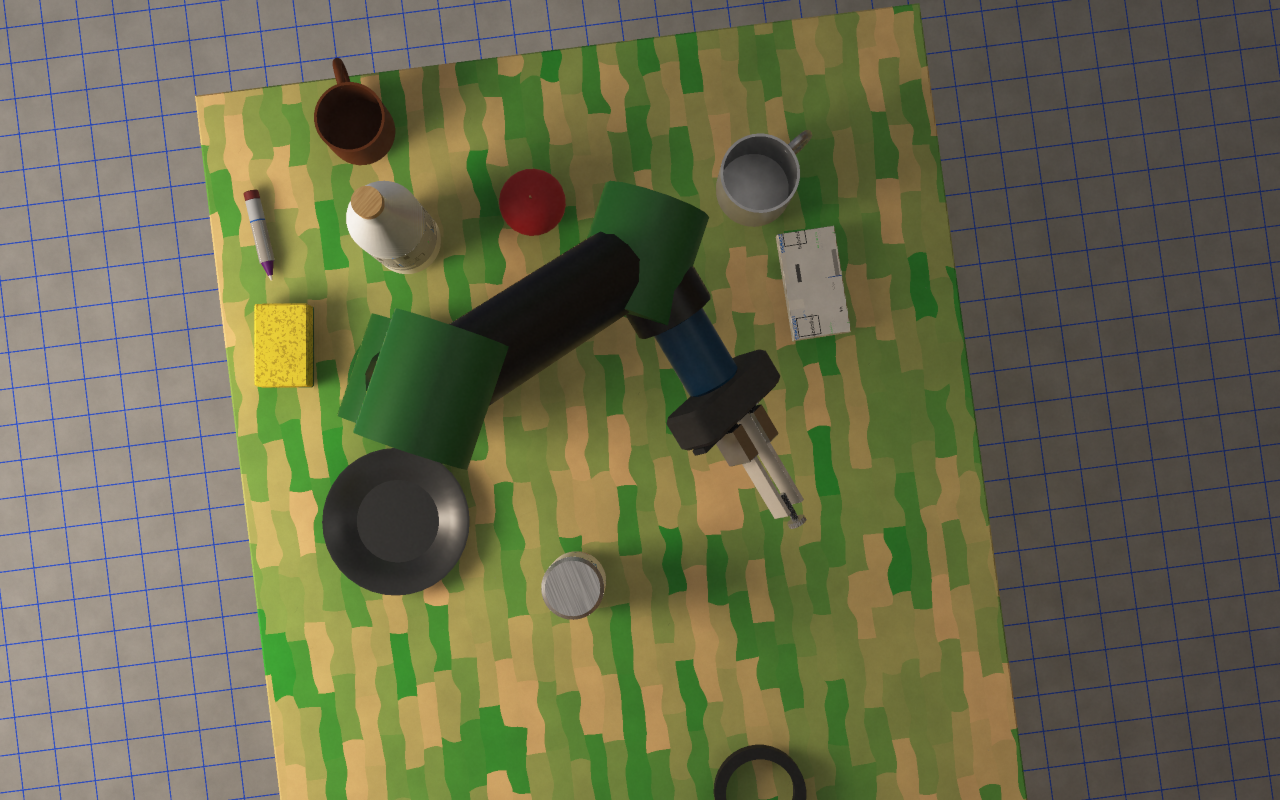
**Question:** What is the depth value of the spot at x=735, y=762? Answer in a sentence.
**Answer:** The range from the camera to the spot at x=735, y=762 is 1.97 metres.

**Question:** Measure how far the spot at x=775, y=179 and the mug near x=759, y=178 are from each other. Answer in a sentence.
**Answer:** The distance of the spot at x=775, y=179 from the mug near x=759, y=178 is about 0.02 metres.

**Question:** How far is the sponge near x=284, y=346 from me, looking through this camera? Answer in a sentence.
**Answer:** The z-distance from the camera to the sponge near x=284, y=346 is 1.97 metres.

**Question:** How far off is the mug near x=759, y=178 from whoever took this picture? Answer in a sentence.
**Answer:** Relative to the camera, the mug near x=759, y=178 sits at a depth of 2.01 metres.

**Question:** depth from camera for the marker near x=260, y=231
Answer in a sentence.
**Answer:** From the lens, the marker near x=260, y=231 is about 1.99 metres away.

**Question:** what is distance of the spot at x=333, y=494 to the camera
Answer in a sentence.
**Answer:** Relative to the camera, the spot at x=333, y=494 sits at a depth of 1.98 metres.

